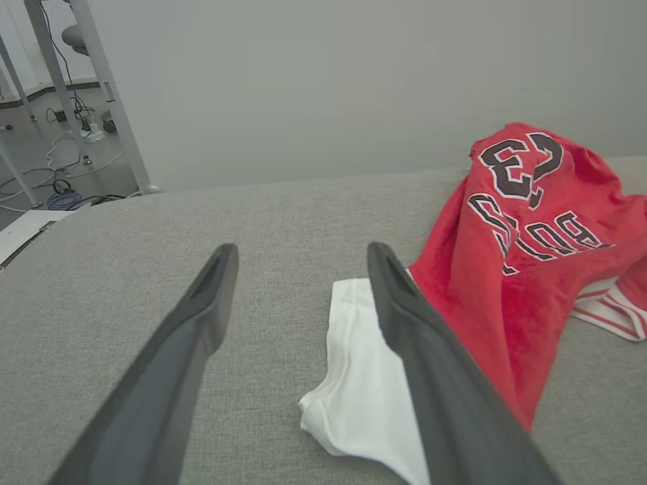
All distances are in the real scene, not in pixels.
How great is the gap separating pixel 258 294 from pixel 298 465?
0.406 feet

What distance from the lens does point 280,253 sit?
0.999ft

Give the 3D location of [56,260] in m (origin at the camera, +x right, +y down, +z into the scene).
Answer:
(-0.280, 0.019, 0.316)

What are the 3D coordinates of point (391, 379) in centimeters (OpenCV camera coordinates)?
(4.0, 8.2, 20.4)

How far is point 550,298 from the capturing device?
0.702ft

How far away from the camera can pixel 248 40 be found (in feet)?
1.70

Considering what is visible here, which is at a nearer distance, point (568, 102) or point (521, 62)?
point (521, 62)

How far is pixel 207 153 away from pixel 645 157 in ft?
2.31

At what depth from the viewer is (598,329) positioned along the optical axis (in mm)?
242

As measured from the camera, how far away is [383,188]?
1.339 ft

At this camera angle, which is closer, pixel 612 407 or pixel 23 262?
pixel 612 407

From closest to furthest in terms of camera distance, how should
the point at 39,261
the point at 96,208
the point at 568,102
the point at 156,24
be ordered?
the point at 39,261 < the point at 96,208 < the point at 156,24 < the point at 568,102

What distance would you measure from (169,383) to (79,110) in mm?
2363

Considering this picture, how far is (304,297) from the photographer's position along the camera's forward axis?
0.865 ft

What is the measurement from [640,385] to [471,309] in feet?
0.36

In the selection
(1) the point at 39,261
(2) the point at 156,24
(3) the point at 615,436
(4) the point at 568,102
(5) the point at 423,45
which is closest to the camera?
(3) the point at 615,436

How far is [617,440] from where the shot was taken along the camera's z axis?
7.52 inches

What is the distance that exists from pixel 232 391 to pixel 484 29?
2.126ft

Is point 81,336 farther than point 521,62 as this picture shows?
No

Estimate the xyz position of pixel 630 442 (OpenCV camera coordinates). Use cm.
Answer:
(16.8, 11.0, 19.0)

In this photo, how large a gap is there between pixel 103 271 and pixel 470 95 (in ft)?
2.13

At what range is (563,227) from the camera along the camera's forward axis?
1.071 feet

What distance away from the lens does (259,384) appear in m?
0.21
